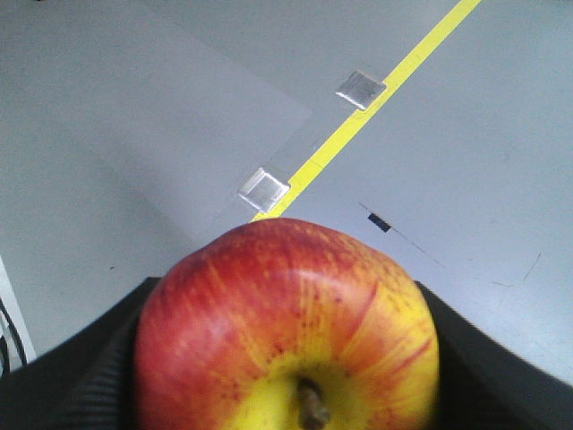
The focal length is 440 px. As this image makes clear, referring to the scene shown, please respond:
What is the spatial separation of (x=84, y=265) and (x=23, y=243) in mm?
224

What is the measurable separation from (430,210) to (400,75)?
47.8 cm

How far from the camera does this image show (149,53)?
1.624 meters

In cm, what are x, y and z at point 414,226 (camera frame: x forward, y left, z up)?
(119.1, -33.9, -7.1)

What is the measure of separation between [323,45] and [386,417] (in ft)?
5.076

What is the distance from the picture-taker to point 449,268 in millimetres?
1128

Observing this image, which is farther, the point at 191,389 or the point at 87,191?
the point at 87,191

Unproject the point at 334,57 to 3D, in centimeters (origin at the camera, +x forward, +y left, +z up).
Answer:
(149.2, -15.7, 47.7)

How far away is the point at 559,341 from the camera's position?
1022 mm

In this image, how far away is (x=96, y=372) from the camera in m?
0.075

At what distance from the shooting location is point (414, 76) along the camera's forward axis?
4.624 ft

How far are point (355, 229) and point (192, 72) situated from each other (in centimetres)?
81.8

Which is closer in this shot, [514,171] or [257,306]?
[257,306]

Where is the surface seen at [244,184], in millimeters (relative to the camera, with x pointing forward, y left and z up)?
(1322, 127, 47)

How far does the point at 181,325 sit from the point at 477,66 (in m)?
1.507

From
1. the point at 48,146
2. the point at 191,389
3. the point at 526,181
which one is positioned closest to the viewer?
the point at 191,389

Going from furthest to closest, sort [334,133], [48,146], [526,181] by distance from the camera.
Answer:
[48,146]
[334,133]
[526,181]

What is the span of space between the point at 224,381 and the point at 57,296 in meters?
1.342

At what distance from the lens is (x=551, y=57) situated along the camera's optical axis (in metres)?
1.368

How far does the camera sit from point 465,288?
3.615 ft

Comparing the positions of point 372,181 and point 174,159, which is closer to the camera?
point 372,181

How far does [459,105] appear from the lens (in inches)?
52.70

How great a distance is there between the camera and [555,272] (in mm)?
1089
